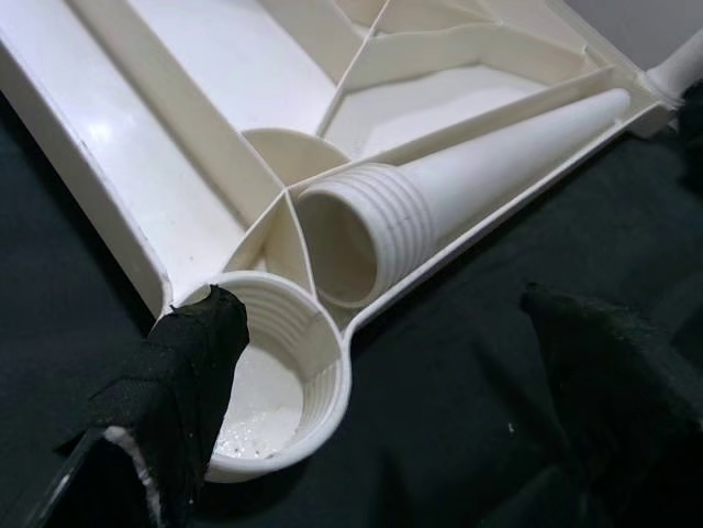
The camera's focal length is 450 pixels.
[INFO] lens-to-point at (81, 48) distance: 212 mm.
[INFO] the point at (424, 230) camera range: 178 mm.
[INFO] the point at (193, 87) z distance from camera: 183 mm.
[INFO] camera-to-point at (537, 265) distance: 248 mm.
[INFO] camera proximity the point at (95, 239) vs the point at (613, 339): The point at (613, 339).
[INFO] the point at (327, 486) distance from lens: 145 mm.
